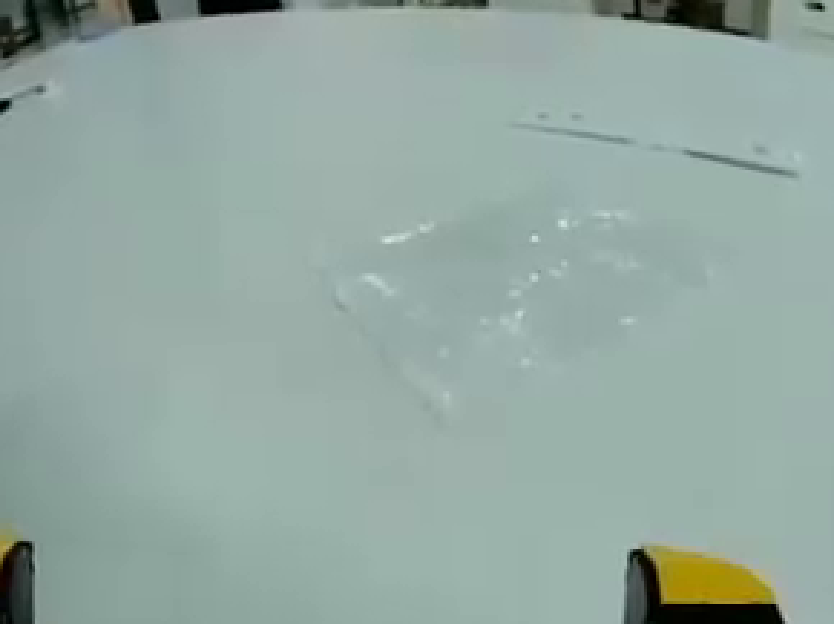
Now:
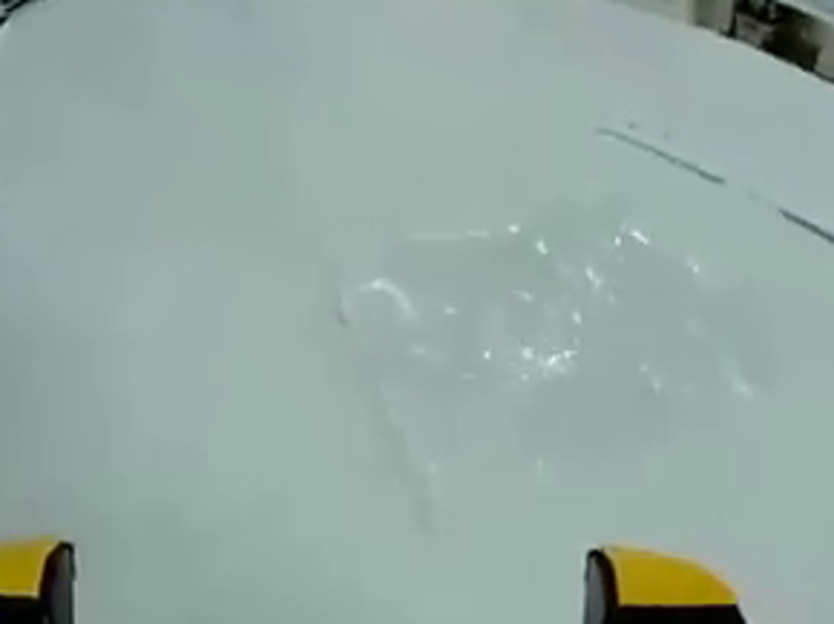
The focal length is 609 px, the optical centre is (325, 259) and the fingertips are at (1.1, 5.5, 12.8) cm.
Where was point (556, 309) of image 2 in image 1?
[516, 272]
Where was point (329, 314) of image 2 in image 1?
[330, 308]
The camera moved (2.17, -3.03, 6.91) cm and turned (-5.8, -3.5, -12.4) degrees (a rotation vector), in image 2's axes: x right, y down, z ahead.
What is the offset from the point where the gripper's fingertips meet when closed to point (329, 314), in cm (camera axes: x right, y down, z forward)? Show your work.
Same point in image 1: (330, 308)
Lens distortion: small
With the camera's turn undone = (330, 308) rotated by (5.8, 3.5, 12.4) degrees = (363, 251)
Parallax in y = 251 - 314 = -63 px
Pixels from centre = 251 - 259 = -8 px
Depth = (focal length · move down - pixels from centre · move ahead) / parallax = (609 · (-3.03) - (-8) · 6.91) / (-63) = (-1845.27 - (-55.28)) / (-63) = -1789.99 / (-63) = 28.4 cm
Right of the camera = (x - centre x) · depth / focal length = (329 - 325) · 28.4 / 609 = 0.2 cm
Down from the camera = (y - centre y) · depth / focal length = (314 - 259) · 28.4 / 609 = 2.6 cm
From the fingertips = (right, down, depth) - fingertips = (0.2, 2.6, 28.4) - (1.1, 5.5, 12.8) = (-0.9, -2.9, 15.6) cm
If I closed now, would that point be between the fingertips? no
